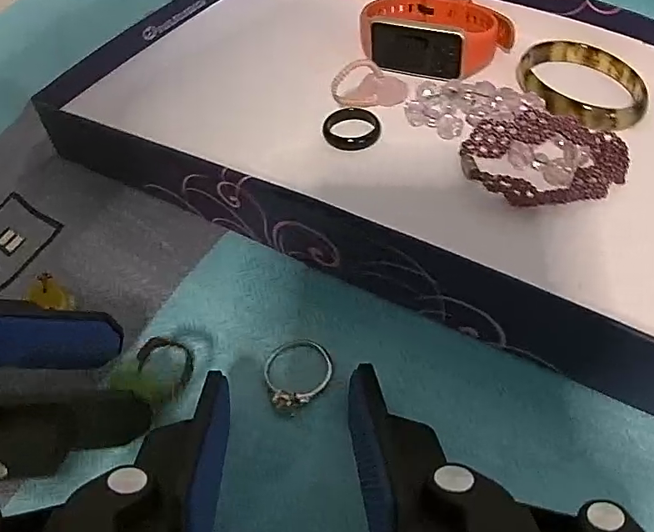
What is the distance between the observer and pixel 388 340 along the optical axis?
13.7 cm

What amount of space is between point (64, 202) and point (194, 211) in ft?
0.207

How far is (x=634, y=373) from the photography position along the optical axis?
10.6 cm

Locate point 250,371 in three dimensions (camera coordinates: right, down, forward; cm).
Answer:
(-2.1, 2.9, 13.5)

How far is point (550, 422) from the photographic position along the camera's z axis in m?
0.117

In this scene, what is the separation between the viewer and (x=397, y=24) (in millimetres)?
197

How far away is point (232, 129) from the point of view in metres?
0.200

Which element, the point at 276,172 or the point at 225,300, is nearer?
the point at 225,300

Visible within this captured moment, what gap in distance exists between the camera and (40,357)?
0.118 metres

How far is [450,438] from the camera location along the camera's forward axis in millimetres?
119

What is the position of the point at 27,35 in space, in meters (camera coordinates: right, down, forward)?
(-0.228, -0.180, 0.316)

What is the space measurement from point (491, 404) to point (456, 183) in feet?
0.261

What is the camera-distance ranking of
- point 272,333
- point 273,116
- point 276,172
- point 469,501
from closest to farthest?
point 469,501 < point 272,333 < point 276,172 < point 273,116

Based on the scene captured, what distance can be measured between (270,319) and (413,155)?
8.1 cm

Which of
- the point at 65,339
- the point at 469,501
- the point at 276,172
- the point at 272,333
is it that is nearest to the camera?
the point at 469,501

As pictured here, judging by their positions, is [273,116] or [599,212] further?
[273,116]

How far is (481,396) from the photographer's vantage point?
0.124 metres

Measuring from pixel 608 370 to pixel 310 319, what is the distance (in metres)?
0.082

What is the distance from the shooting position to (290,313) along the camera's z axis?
14.6 cm

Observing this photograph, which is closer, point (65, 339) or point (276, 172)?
point (65, 339)

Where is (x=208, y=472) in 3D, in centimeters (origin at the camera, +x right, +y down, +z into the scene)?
(-2.1, 3.8, 8.7)

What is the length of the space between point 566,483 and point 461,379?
0.039 meters

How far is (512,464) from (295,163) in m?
0.125
